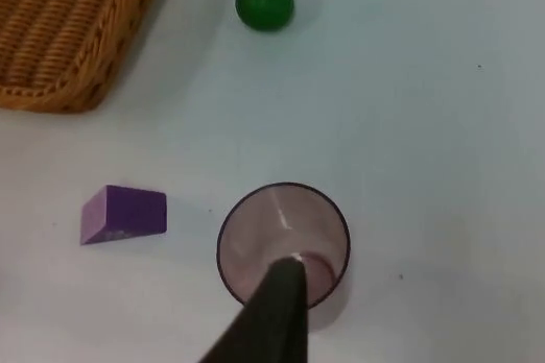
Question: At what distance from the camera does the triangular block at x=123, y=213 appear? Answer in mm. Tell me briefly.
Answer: From where the picture was taken, the triangular block at x=123, y=213 is about 419 mm away.

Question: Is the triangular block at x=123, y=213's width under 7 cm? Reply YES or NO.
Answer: YES

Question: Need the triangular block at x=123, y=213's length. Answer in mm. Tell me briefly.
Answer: Physically, the triangular block at x=123, y=213 is about 58 mm in length.

